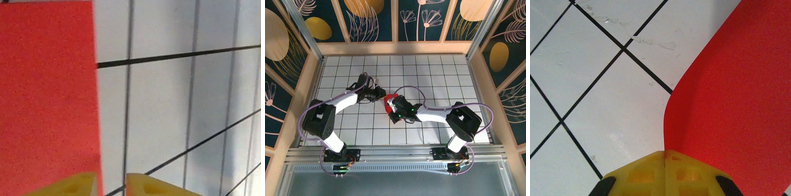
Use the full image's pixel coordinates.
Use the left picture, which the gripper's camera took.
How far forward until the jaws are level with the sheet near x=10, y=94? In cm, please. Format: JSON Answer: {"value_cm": 6.5}
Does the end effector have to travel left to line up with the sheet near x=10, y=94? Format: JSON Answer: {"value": true}
